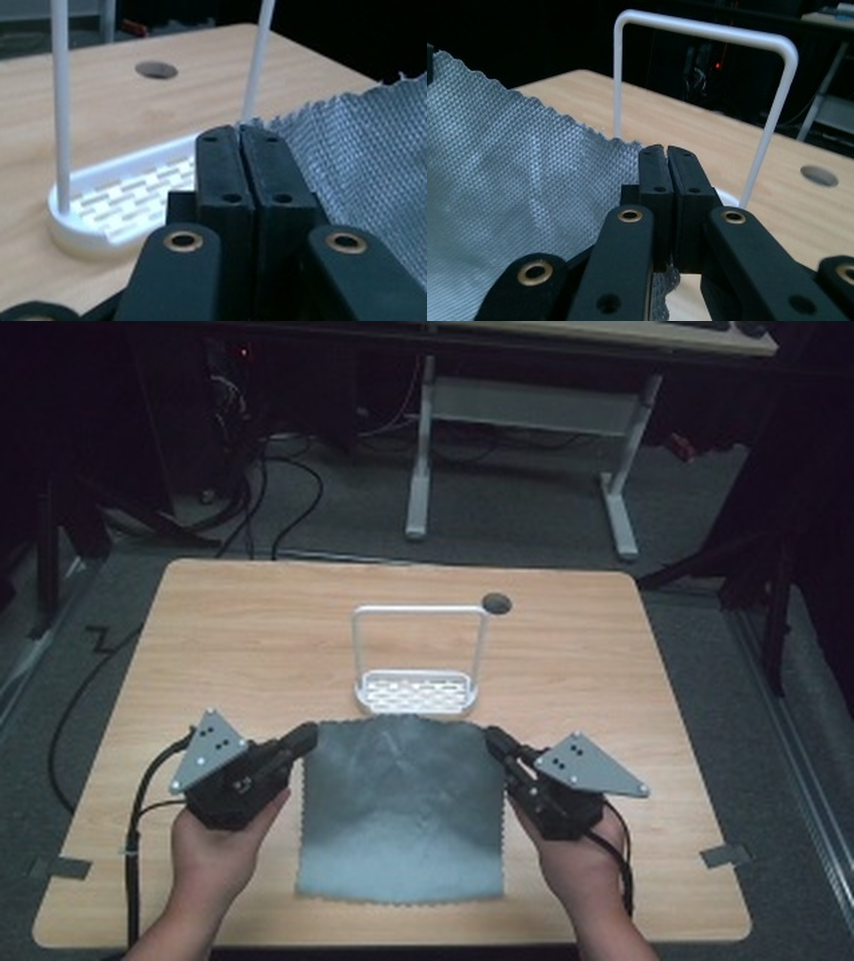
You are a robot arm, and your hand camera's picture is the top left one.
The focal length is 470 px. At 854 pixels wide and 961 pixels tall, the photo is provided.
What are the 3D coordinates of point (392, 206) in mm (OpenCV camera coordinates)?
(76, 19, 205)

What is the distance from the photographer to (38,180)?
35.1cm

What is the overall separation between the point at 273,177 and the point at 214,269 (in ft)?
0.091

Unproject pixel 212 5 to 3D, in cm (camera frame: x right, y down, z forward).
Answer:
(-0.8, -87.9, 265.2)

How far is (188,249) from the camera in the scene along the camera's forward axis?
70mm

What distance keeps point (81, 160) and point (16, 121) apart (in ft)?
0.269

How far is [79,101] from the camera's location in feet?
1.497

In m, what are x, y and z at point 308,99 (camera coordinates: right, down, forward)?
(0.107, -0.070, 0.543)

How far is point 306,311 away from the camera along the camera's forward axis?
75 millimetres

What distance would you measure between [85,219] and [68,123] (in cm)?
7.8

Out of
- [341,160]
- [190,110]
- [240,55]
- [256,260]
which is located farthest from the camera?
[240,55]

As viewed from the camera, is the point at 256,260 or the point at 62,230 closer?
the point at 256,260

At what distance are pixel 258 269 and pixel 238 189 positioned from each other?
1.4 centimetres

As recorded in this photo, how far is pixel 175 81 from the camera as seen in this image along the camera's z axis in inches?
20.78

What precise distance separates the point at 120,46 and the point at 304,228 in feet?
1.783

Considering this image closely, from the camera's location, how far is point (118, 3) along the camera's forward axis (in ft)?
7.480

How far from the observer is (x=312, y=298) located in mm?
72

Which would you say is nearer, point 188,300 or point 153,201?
point 188,300

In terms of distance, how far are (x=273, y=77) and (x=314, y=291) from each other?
1.727 feet

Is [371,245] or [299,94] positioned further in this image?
[299,94]

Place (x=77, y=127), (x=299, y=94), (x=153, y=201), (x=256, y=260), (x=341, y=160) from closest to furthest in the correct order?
(x=256, y=260) < (x=341, y=160) < (x=153, y=201) < (x=77, y=127) < (x=299, y=94)

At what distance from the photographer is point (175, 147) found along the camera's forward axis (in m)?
0.374

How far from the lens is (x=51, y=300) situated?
0.879ft
